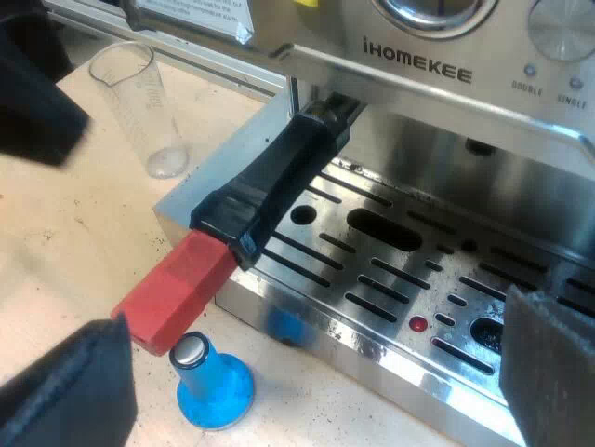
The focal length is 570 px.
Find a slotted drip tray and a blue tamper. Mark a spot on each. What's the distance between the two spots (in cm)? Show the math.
Slotted drip tray: pixel (390, 271), depth ≈ 37.2 cm
Blue tamper: pixel (214, 382), depth ≈ 35.1 cm
Difference across the image ≈ 13.0 cm
Depth difference = 37.2 − 35.1 = 2.1 cm
Straight-line distance = √(difference across the image² + depth difference²) = √(13.0² + 2.1²) = 13.2 cm
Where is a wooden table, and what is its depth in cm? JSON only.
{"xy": [73, 242], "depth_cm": 49.0}
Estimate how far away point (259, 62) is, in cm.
23.8
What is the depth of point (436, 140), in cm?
36.5
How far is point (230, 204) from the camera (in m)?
0.23
